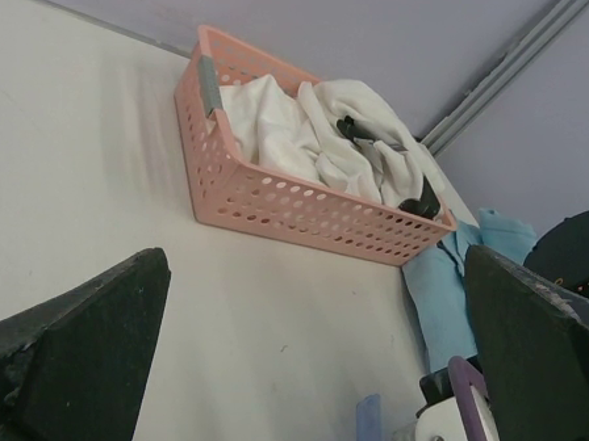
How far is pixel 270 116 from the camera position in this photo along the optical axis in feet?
1.651

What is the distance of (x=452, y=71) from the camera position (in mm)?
864

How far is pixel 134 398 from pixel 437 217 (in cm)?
47.2

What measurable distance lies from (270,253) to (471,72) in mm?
602

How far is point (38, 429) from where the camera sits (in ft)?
0.280

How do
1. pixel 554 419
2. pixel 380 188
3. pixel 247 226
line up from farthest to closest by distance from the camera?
pixel 380 188
pixel 247 226
pixel 554 419

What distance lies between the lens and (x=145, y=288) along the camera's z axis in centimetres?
13.3

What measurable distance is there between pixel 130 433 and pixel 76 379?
0.035 m

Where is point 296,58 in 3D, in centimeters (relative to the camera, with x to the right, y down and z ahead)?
(0.3, -23.4, 72.6)

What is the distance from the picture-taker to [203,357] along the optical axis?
36.3 cm

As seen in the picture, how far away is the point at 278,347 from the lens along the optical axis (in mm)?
410

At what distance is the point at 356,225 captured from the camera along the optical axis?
504 millimetres

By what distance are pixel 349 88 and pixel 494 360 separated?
47.2 cm

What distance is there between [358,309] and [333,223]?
8.7 cm

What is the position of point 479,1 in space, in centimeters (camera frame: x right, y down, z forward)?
(28.6, -33.9, 75.8)

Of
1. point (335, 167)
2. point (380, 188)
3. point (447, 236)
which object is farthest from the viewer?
point (447, 236)

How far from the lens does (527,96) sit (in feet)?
2.774

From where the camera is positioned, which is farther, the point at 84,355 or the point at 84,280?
the point at 84,280

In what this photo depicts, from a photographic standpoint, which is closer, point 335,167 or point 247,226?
point 247,226

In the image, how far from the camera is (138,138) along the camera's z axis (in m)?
0.474

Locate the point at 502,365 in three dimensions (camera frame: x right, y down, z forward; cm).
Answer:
(4.8, 3.3, 11.7)

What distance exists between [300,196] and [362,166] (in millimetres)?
93

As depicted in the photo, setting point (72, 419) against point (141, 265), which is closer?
point (72, 419)
